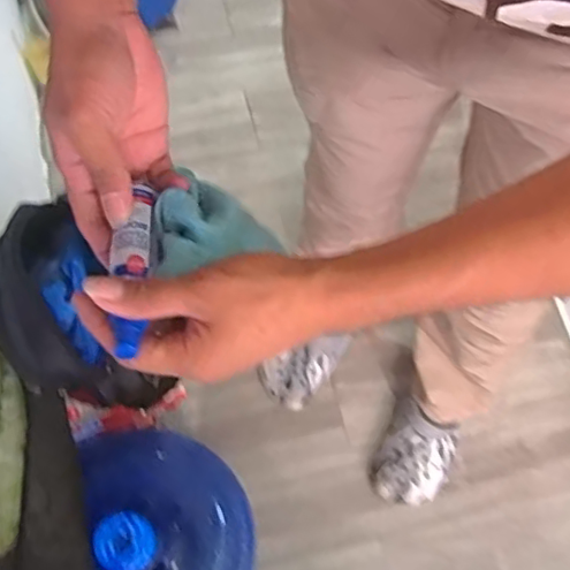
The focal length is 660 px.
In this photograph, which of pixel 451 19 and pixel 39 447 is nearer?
pixel 451 19

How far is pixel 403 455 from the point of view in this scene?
105.2 centimetres

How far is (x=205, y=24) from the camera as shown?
4.575ft

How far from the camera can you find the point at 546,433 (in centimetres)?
112.5

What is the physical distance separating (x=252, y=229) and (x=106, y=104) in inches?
4.49

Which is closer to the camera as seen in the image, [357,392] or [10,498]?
[10,498]

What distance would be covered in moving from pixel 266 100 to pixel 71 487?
91.3 centimetres

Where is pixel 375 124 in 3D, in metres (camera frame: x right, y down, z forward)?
(0.089, -0.157, 0.662)

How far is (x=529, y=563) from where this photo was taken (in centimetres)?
104.4

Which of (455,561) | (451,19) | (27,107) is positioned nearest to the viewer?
(451,19)

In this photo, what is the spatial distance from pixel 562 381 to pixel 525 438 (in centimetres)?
12.1

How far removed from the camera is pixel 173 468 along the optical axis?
79.3 cm

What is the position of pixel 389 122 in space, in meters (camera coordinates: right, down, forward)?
(0.102, -0.159, 0.661)

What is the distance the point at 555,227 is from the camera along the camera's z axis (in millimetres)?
330

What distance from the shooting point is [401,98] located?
63.9 cm

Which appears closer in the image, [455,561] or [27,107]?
[455,561]

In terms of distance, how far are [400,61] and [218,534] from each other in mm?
519

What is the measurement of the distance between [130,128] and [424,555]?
0.876m

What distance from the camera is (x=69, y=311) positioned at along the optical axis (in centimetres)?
60.6

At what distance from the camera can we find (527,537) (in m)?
1.058

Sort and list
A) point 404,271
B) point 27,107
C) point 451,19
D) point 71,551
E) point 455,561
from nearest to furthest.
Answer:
1. point 404,271
2. point 451,19
3. point 71,551
4. point 455,561
5. point 27,107

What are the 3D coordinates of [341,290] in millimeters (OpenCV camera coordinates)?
(32, 3, 375)

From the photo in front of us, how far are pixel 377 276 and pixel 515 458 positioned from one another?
0.861 m
